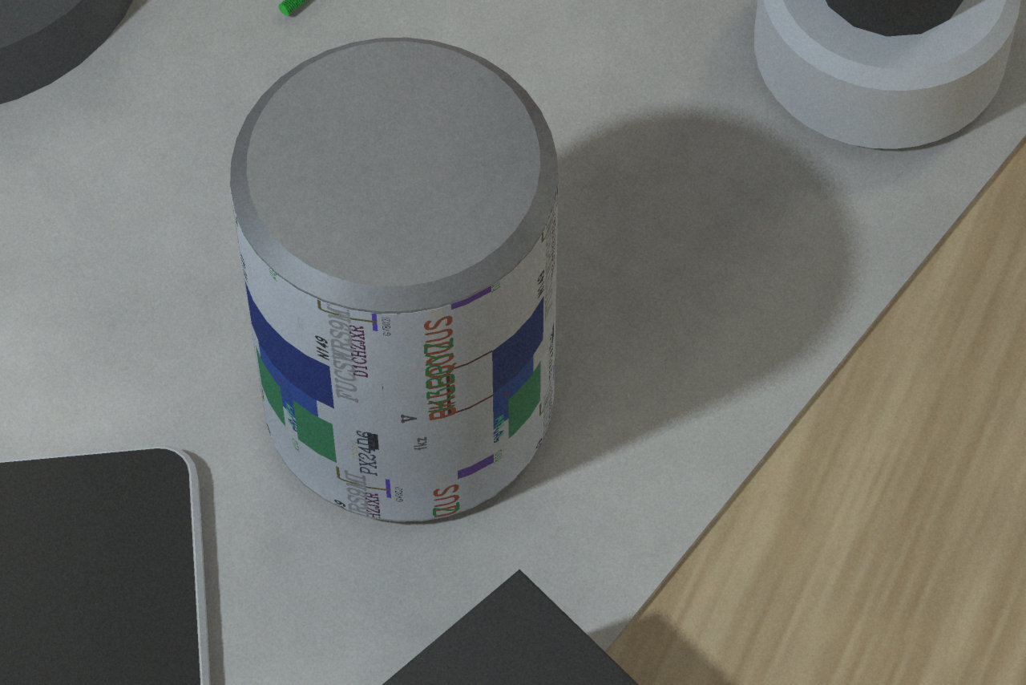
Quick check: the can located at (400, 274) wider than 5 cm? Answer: Yes.
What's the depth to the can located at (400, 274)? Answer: 65.8 cm.
